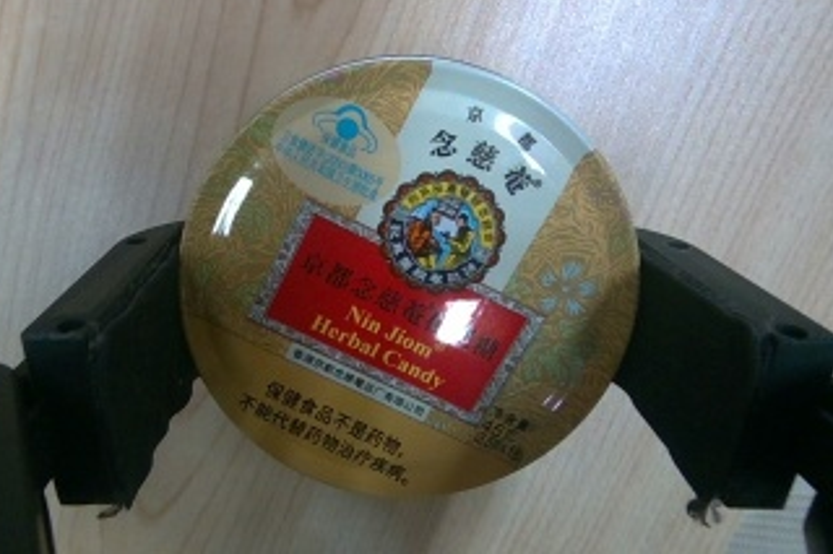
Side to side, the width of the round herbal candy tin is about 6.8 cm.
